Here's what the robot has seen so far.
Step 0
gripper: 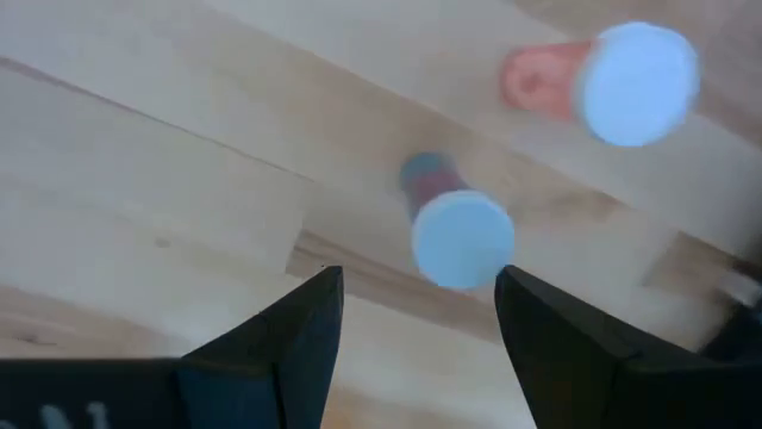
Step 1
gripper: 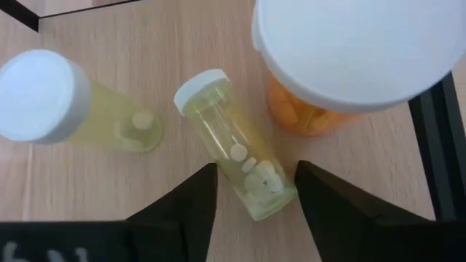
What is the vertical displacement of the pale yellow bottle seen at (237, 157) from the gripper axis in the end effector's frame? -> Up by 1.0 cm.
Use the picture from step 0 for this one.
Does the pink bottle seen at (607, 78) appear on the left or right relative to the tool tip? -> Right.
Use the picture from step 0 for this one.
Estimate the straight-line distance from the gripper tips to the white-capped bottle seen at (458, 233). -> 1.9 cm.
